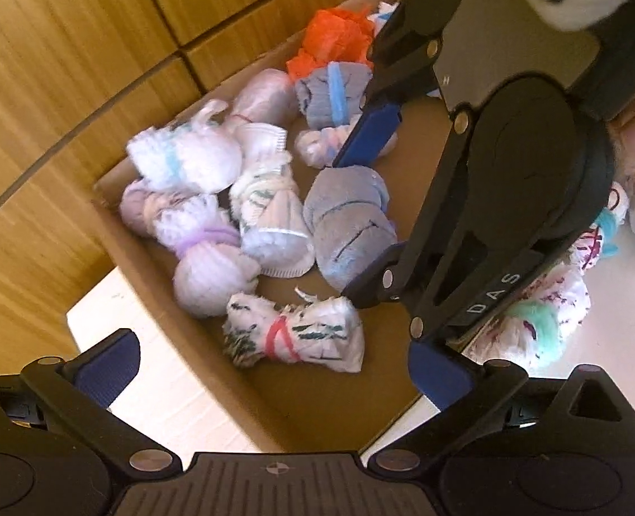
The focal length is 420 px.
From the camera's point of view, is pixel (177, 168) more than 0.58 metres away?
No
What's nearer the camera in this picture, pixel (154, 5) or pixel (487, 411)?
Pixel (487, 411)
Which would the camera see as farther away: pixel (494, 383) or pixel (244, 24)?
Pixel (244, 24)
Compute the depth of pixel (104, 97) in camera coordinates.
0.239 metres
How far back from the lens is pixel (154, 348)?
0.247 metres
